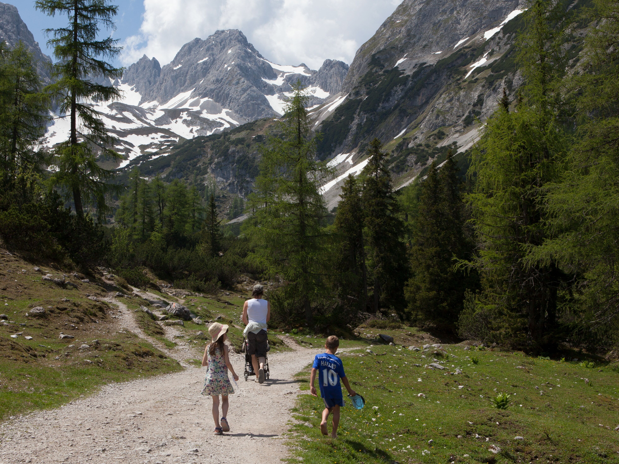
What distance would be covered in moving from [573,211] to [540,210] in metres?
3.05

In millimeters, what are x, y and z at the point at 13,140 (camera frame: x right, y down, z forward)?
(-20698, -6436, 30709)

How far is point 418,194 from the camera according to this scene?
7783 cm

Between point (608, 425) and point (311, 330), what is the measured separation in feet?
54.3

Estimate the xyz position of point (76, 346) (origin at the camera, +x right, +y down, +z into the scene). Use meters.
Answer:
(-7.02, 3.45, 13.35)

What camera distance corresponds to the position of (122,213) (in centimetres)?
7210

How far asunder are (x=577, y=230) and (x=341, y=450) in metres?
15.2

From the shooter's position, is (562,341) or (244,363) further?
(562,341)

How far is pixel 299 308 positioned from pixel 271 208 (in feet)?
21.0

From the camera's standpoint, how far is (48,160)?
990 inches

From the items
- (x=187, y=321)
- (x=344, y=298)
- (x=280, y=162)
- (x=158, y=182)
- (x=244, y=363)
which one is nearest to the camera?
(x=244, y=363)

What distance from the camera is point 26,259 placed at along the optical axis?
19.8 metres

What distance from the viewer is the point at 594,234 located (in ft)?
56.0

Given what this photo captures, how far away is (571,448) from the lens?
8526 millimetres

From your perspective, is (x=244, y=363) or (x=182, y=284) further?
(x=182, y=284)

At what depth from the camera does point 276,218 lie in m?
26.1

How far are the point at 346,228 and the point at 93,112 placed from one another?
2018cm

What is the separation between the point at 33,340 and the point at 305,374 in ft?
26.1

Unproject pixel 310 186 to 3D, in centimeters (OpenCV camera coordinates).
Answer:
(4, -272, 2597)

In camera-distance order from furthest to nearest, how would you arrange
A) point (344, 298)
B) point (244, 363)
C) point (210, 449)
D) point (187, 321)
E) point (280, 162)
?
point (344, 298), point (280, 162), point (187, 321), point (244, 363), point (210, 449)

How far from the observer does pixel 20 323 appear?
45.1ft

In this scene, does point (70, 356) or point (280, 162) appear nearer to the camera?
point (70, 356)

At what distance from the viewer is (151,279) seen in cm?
3584
